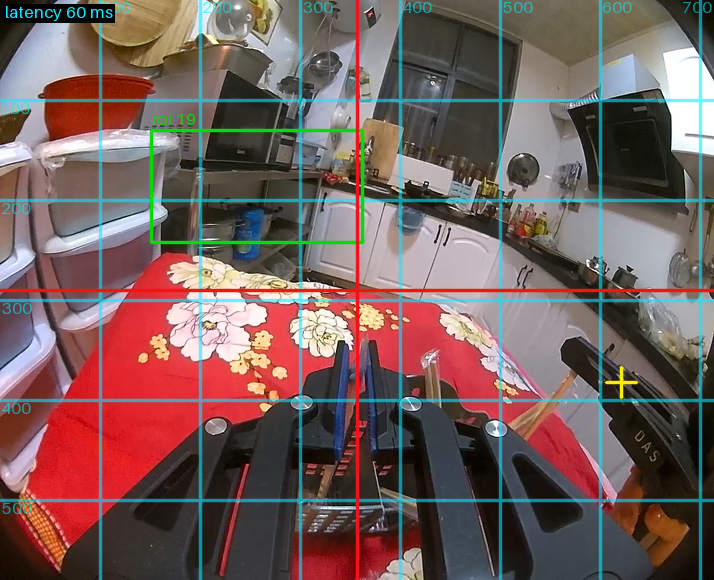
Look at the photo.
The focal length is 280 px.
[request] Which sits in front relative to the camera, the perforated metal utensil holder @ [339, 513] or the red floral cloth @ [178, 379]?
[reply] The perforated metal utensil holder.
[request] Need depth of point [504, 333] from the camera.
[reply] 137.0 cm.
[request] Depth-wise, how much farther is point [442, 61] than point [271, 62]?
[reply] 116.7 cm.
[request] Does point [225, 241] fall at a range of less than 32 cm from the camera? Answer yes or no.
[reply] No.
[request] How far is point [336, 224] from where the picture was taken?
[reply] 174.5 cm.
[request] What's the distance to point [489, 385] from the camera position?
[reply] 42.1 cm.
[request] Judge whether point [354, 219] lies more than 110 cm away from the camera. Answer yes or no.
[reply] Yes.
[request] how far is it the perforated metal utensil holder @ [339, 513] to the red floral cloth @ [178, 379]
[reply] 26.2 cm.
